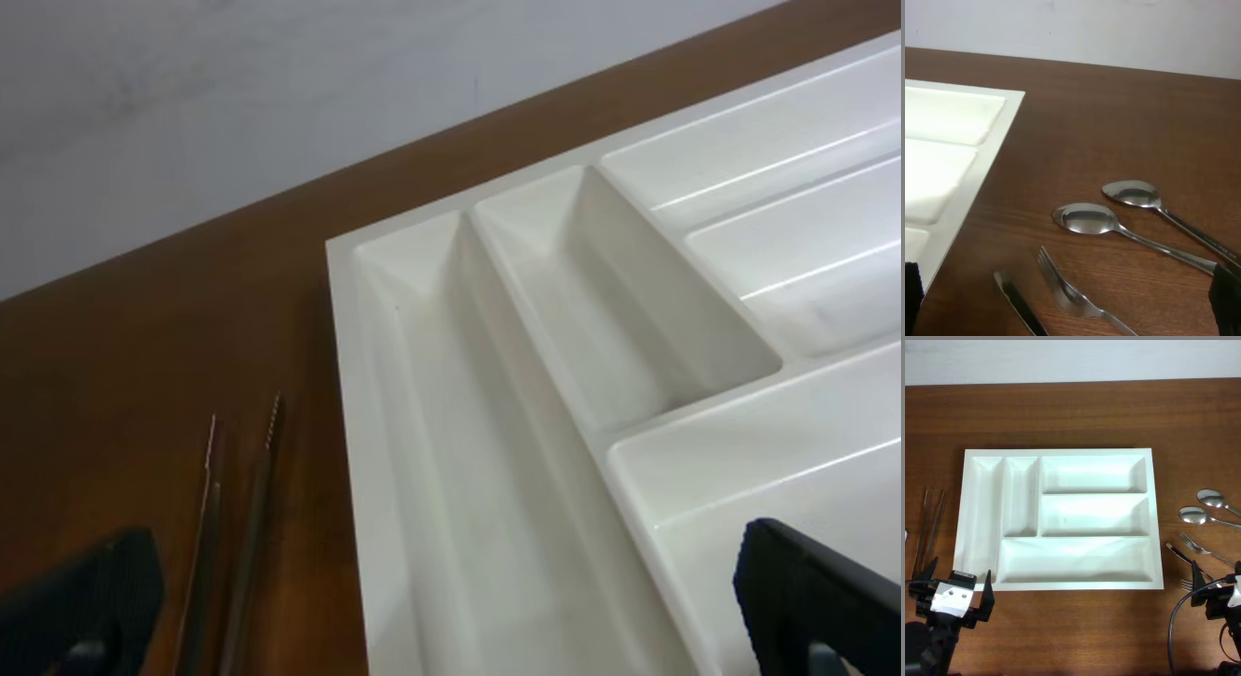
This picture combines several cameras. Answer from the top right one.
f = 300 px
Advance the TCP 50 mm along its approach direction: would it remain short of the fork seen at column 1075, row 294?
yes
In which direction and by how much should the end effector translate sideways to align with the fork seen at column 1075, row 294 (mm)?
right: 9 mm
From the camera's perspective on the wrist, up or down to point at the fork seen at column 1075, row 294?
down
